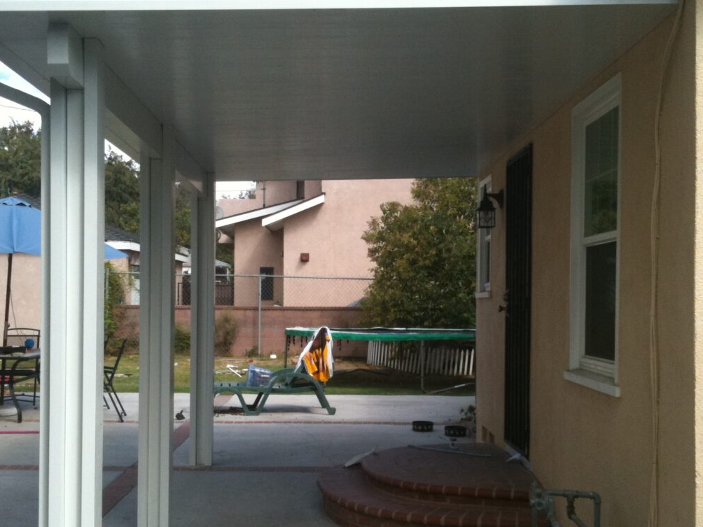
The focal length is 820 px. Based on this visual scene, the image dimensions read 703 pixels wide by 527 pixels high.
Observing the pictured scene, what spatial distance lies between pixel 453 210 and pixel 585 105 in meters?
12.1

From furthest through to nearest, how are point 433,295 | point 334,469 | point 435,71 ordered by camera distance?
point 433,295 > point 334,469 > point 435,71

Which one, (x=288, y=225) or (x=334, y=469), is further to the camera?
(x=288, y=225)

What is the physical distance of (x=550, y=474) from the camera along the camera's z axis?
17.6 ft

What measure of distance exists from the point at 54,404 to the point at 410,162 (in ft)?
14.8

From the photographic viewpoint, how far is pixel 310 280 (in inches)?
869

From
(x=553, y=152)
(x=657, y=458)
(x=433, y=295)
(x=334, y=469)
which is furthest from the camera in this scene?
(x=433, y=295)

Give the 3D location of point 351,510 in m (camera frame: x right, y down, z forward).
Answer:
(0.00, 1.75, 5.76)

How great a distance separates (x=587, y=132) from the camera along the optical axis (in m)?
4.97

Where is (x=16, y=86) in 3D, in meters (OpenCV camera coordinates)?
(-1.64, -0.87, 4.05)

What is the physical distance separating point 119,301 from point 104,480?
14.9 metres

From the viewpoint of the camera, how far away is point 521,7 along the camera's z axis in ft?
11.5

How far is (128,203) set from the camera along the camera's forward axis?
42602mm

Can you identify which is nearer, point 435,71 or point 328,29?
point 328,29

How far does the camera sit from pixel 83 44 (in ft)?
12.6

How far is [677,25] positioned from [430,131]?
9.20 ft

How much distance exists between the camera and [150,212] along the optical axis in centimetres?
565

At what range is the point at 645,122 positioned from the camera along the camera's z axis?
384 centimetres

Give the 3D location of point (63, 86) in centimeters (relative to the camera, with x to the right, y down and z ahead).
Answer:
(-133, -82, 383)

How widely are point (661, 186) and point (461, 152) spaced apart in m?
3.55

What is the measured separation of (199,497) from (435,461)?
195 cm

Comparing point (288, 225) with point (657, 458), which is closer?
point (657, 458)

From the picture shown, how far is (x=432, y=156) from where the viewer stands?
7221 millimetres
